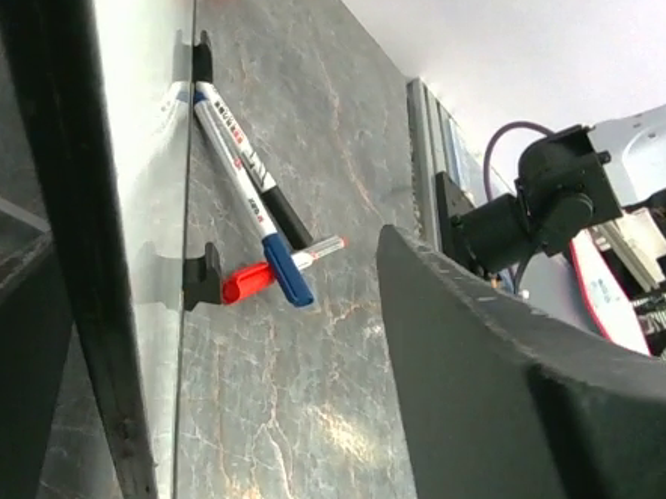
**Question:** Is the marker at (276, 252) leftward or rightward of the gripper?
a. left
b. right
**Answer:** b

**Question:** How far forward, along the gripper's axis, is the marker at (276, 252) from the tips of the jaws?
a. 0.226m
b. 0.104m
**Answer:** b

